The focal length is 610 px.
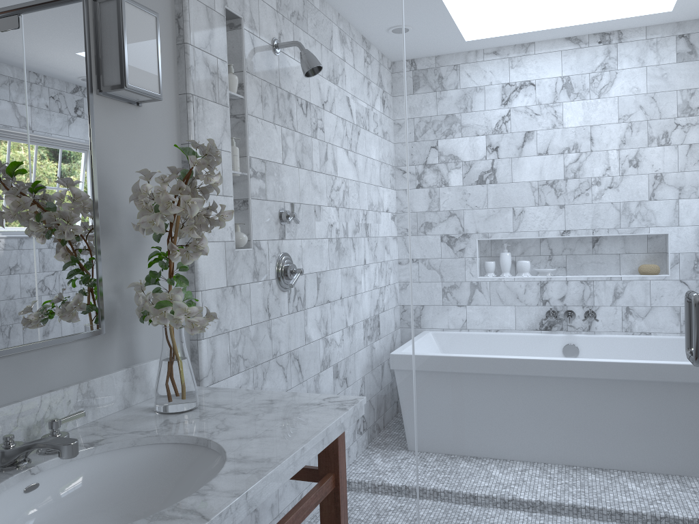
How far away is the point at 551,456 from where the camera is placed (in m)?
4.38

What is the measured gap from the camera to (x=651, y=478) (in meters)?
4.11

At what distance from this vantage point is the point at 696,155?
551 cm

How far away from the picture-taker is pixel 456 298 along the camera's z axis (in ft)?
19.0

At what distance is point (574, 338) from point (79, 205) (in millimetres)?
4603

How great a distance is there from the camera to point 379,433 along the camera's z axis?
17.3ft

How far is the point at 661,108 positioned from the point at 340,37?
128 inches

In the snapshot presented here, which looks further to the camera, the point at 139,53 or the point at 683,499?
the point at 683,499

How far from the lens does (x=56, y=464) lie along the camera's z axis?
1.32m

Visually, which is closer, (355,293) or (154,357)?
(154,357)

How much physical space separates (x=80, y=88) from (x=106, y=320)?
62 centimetres

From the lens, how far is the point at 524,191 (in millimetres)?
5910

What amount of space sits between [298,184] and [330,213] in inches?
15.4

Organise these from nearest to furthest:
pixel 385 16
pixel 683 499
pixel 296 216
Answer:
pixel 683 499, pixel 296 216, pixel 385 16

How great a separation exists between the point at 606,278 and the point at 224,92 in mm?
3835

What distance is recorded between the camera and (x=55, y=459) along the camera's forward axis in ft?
4.31

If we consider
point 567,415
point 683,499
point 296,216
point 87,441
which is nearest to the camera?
point 87,441

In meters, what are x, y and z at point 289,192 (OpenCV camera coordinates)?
(-0.53, -0.62, 5.40)

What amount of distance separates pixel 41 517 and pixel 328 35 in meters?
5.76

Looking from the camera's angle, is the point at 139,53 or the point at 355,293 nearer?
the point at 139,53

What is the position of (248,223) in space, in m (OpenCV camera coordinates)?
(-0.86, -0.33, 5.16)

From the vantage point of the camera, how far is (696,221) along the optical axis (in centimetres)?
532

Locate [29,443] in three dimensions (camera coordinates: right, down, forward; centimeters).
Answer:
(-65, 37, 123)
